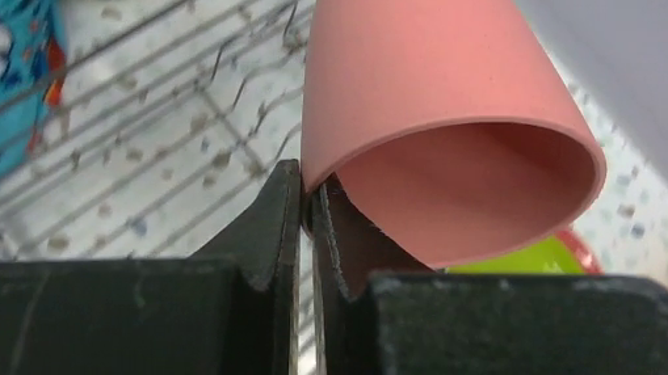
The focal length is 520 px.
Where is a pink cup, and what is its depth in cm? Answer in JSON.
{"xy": [459, 177], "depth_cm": 16.8}
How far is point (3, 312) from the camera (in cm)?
3.2
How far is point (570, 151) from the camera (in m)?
0.129
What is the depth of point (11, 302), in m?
0.033
